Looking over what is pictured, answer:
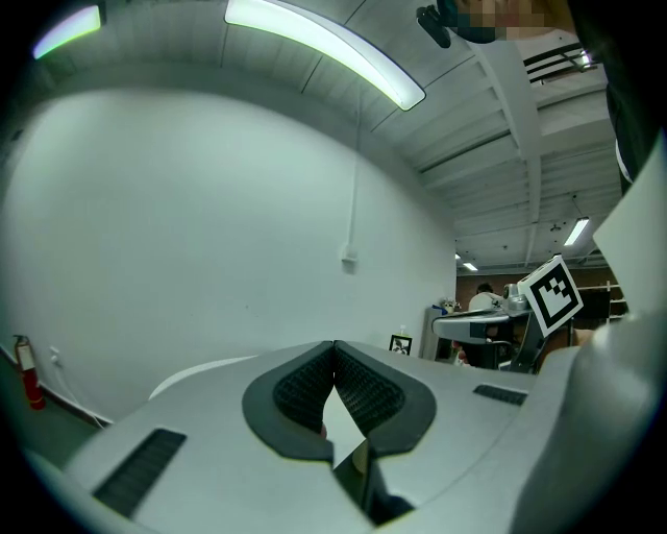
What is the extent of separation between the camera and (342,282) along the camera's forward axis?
0.97m

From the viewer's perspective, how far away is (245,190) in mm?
713

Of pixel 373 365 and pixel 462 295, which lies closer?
pixel 373 365

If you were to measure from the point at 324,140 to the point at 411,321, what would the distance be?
1682mm

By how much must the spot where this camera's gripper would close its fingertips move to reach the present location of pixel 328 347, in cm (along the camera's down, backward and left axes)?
(0.2, 1.2, 1.1)

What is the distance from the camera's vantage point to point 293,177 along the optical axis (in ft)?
2.80

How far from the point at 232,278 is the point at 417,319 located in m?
1.54

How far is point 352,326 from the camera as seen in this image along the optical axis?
3.229 ft

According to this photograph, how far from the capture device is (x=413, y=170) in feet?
5.31

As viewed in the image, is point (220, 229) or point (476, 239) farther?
point (476, 239)

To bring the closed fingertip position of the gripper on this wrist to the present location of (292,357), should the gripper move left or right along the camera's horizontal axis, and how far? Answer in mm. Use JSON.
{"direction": "left", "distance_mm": 32}

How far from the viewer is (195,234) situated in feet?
1.92

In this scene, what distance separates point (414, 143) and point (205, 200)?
1.92 m

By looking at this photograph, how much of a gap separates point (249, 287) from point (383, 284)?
90.0cm

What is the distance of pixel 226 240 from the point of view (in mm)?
660

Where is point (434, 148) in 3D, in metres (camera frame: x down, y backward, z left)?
(-1.256, -1.306, -1.086)

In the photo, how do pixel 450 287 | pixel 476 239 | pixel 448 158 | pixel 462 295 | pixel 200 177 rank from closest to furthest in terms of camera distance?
pixel 200 177
pixel 448 158
pixel 450 287
pixel 476 239
pixel 462 295

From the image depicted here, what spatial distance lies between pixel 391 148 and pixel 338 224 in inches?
49.24

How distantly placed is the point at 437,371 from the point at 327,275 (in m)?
0.87

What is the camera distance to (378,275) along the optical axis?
1138 mm

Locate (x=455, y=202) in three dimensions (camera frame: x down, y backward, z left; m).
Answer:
(-0.983, -2.048, -1.947)

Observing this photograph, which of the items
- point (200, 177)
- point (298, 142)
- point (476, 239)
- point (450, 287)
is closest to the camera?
point (200, 177)

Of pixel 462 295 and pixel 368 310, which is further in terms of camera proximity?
pixel 462 295

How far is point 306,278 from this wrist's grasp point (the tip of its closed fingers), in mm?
761

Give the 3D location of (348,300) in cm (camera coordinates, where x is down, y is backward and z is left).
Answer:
(23.2, -98.3, -9.5)

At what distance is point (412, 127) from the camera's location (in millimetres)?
1165

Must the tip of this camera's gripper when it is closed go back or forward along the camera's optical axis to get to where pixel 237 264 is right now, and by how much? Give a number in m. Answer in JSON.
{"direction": "forward", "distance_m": 0.569}
